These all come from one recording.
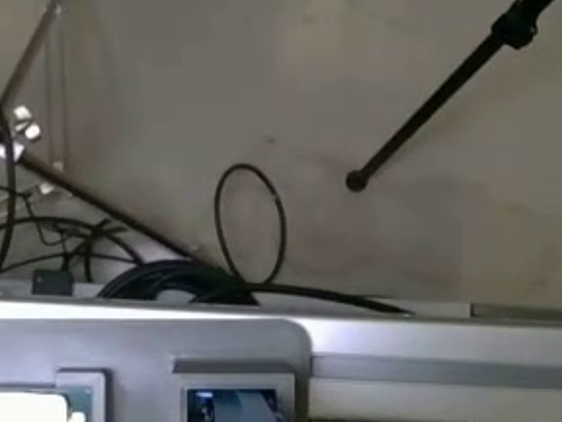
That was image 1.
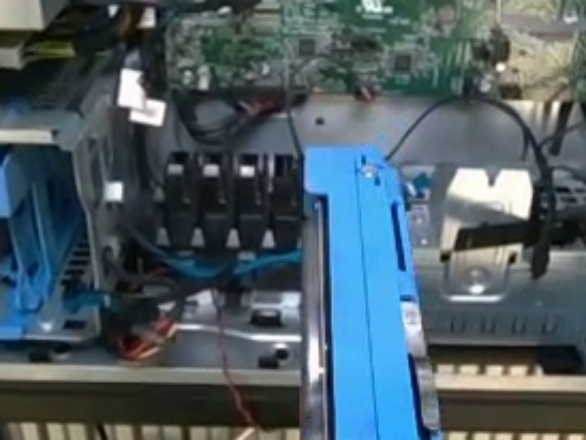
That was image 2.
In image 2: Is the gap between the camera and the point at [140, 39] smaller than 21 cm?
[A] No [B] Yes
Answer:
[A] No
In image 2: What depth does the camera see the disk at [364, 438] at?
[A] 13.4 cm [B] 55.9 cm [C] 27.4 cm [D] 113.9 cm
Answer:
[A] 13.4 cm
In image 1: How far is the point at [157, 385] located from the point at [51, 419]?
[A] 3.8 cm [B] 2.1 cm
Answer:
[A] 3.8 cm
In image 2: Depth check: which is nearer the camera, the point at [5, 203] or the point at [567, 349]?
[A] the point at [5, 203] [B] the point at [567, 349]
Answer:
[A] the point at [5, 203]
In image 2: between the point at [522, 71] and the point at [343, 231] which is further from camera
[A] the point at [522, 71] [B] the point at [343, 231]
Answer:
[A] the point at [522, 71]
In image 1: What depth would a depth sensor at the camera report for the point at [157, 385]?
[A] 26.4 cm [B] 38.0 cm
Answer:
[A] 26.4 cm
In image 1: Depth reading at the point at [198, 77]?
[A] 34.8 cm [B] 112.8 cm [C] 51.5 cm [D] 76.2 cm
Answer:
[B] 112.8 cm
